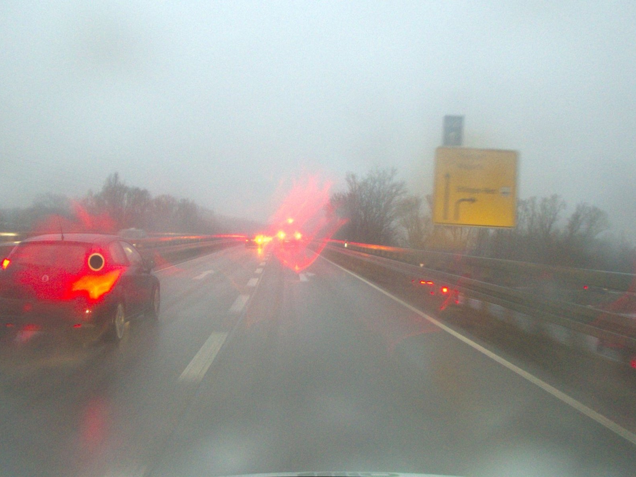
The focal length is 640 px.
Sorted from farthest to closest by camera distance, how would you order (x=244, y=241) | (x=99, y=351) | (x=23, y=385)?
1. (x=244, y=241)
2. (x=99, y=351)
3. (x=23, y=385)

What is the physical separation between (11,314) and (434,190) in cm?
1419

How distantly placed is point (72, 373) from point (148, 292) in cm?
332

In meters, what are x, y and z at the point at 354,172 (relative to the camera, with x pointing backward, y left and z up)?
(-19.33, -1.10, 1.90)

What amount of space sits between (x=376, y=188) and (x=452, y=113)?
10.1 feet

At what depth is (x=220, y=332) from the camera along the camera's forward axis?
31.7 feet

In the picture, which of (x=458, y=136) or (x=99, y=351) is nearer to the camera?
(x=99, y=351)

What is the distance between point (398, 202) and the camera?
19358 mm

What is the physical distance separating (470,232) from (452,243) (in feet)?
2.01

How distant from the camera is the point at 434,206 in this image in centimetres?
1916

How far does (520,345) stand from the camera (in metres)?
8.99

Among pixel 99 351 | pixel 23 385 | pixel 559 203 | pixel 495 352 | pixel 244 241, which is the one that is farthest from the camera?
pixel 244 241

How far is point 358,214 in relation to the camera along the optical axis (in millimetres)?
19490

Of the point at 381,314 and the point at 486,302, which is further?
the point at 381,314

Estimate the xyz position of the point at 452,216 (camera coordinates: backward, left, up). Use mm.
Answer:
(-19100, -3993, 642)

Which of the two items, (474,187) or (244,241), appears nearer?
(474,187)

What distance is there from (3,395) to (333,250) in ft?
103

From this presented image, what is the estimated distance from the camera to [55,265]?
283 inches

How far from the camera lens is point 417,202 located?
63.3ft

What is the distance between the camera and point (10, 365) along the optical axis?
6.87 m

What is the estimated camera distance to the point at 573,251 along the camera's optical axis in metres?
18.6

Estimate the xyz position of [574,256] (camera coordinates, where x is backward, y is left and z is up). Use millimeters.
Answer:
(-18608, -7410, -503)

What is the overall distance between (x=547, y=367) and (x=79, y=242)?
558 cm
